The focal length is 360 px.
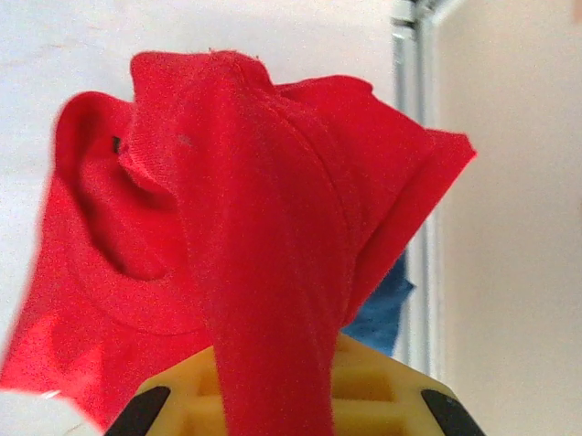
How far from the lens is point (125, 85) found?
0.945 ft

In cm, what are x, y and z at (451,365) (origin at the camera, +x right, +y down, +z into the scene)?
(15.9, 14.6, 35.4)

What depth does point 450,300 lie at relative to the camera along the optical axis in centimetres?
35.7

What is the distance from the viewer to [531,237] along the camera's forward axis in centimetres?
27.4

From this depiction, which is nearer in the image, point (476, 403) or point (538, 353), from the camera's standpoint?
point (538, 353)

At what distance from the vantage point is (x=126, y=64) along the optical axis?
11.40 inches

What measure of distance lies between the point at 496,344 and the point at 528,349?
0.032 metres

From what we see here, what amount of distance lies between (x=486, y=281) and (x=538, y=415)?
0.104 m

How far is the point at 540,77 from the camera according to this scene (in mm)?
271

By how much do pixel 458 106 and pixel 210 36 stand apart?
0.248 metres

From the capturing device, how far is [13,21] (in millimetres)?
275

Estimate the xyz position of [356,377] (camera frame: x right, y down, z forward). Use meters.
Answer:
(0.013, 0.032, 0.071)

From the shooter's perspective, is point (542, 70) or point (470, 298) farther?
point (470, 298)

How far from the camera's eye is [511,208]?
0.965ft

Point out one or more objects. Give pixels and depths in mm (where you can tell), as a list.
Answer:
- t-shirt (254, 236)
- dark blue garment (382, 311): 273 mm

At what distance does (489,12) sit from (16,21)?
0.397m

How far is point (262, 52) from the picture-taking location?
1.030 ft

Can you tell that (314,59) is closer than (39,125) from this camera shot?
No
